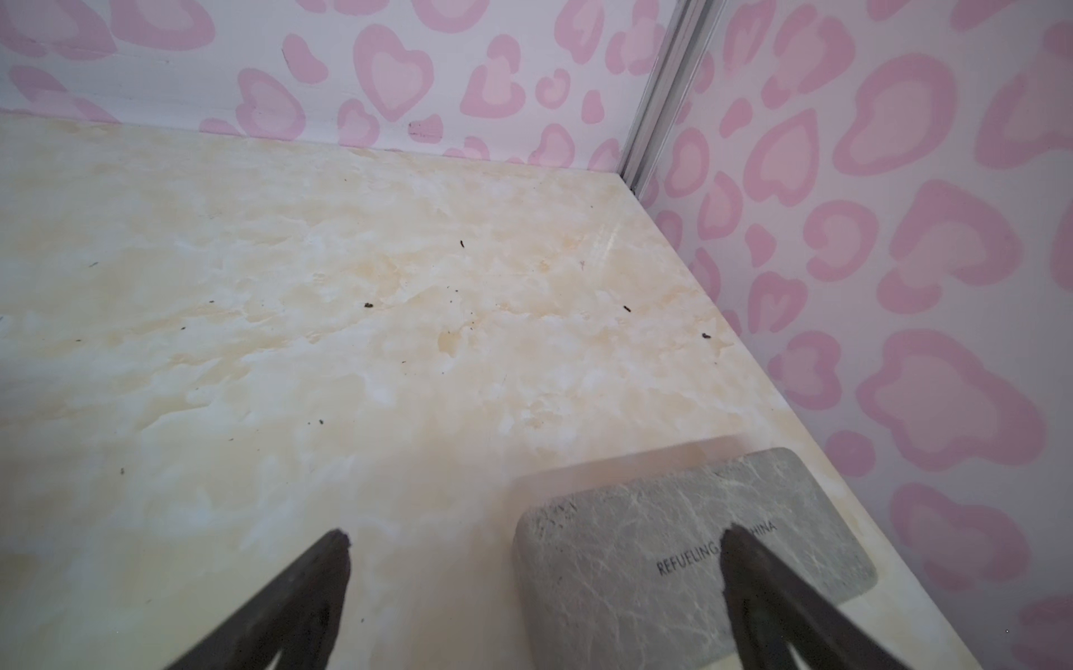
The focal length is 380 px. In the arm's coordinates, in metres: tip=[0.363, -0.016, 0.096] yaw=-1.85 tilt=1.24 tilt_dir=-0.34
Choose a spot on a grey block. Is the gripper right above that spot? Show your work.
Grey block: pixel (616, 550)
Spot straight below the gripper: (488, 618)
Gap right in the picture ≈ 0.047 m
Gap up in the picture ≈ 0.018 m
Picture right, in the arm's axes = (cos(yaw), sin(yaw)) = (cos(-1.85), sin(-1.85)) = (-0.276, -0.961)
Picture up, in the arm's axes = (-sin(yaw), cos(yaw)) = (0.961, -0.276)
Move = gap right × picture right + gap up × picture up = 0.047 × (-0.276, -0.961) + 0.018 × (0.961, -0.276) = (0.004, -0.050) m
Goal = tip + move = (0.363, -0.016) + (0.004, -0.050) = (0.367, -0.066) m
Length of the move = √(0.004² + (-0.050)²) = 0.050 m
Lined up (within 0.02 m)? 0.050 ≥ 0.02, so no
